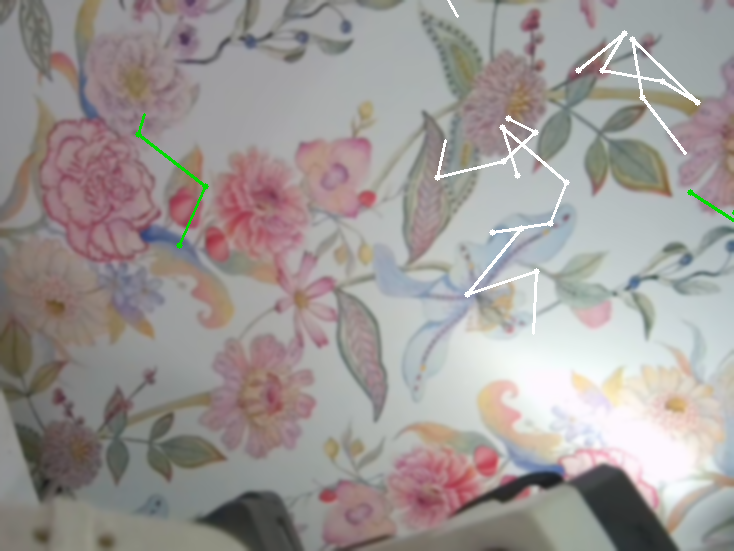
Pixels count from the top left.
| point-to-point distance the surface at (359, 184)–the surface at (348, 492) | 35.9 centimeters. |
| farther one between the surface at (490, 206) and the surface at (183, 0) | The surface at (490, 206). |
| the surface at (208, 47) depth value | 64.8 centimeters. |
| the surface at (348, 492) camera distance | 75.1 centimeters. |
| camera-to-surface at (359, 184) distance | 70.6 centimeters. |
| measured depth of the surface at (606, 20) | 74.8 centimeters. |
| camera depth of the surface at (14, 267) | 61.8 centimeters. |
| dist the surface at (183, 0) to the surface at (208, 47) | 5.1 centimeters. |
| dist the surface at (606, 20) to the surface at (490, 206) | 21.0 centimeters. |
